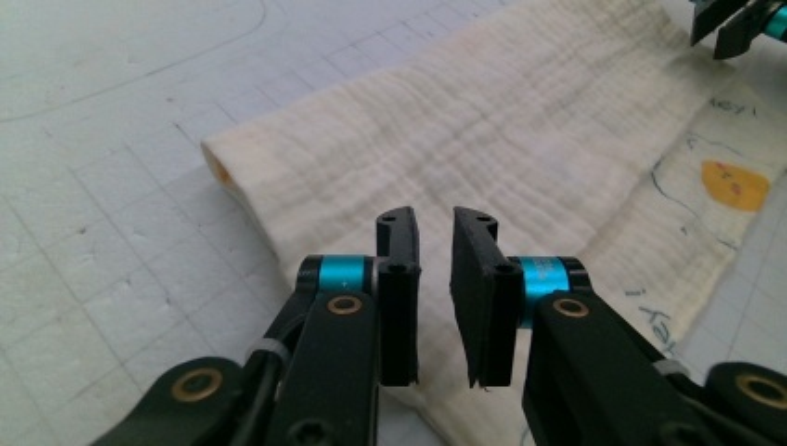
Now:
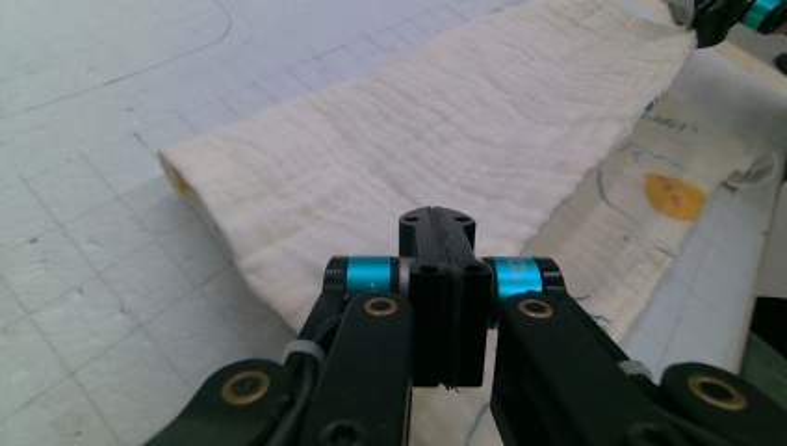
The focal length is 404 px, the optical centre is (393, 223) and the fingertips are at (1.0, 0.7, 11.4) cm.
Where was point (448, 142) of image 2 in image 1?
[486, 140]
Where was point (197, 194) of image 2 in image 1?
[238, 185]
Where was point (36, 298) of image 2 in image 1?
[86, 287]
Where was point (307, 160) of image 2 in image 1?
[346, 155]
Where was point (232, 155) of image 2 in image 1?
[272, 147]
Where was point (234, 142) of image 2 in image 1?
[274, 131]
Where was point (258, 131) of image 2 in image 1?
[298, 121]
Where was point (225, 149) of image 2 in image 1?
[265, 141]
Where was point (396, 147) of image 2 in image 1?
[435, 145]
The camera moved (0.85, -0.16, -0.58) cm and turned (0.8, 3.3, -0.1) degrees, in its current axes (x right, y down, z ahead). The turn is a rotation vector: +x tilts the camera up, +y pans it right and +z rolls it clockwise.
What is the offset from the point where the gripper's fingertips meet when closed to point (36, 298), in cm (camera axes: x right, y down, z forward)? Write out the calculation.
Same point in image 1: (86, 287)
Lens distortion: small
Without the rotation = (86, 287) rotated by (-0.8, -3.3, 0.1) degrees = (47, 295)
Parallax in x = 47 − 36 = 11 px
Pixels from centre = 47 − 393 = -346 px
Depth = (focal length × move right − pixels from centre × move ahead) / parallax = (404 × 0.85 − (-346) × (-0.58)) / 11 = (343.4 − 200.68) / 11 = 142.72 / 11 = 13.0 cm
Right of the camera = (x − centre x) × depth / focal length = (36 − 393) × 13.0 / 404 = -11.5 cm
Down from the camera = (y − centre y) × depth / focal length = (298 − 223) × 13.0 / 404 = 2.4 cm
From the fingertips = (right, down, depth) − fingertips = (-11.5, 2.4, 13.0) − (1.0, 0.7, 11.4) = (-12.5, 1.7, 1.6) cm
Would the fingertips close on that exact spot? no
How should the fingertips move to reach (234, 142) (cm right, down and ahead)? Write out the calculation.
Same point in image 1: (274, 131)
Lens distortion: small
Without the rotation = (274, 131) rotated by (-0.8, -3.3, 0.1) degrees = (249, 135)
Parallax in x = 249 − 234 = 15 px
Pixels from centre = 249 − 393 = -144 px
Depth = (focal length × move right − pixels from centre × move ahead) / parallax = (404 × 0.85 − (-144) × (-0.58)) / 15 = (343.4 − 83.52) / 15 = 259.88 / 15 = 17.3 cm
Right of the camera = (x − centre x) × depth / focal length = (234 − 393) × 17.3 / 404 = -6.8 cm
Down from the camera = (y − centre y) × depth / focal length = (142 − 223) × 17.3 / 404 = -3.5 cm
From the fingertips = (right, down, depth) − fingertips = (-6.8, -3.5, 17.3) − (1.0, 0.7, 11.4) = (-7.8, -4.2, 5.9) cm
Would the fingertips close on that exact spot? no
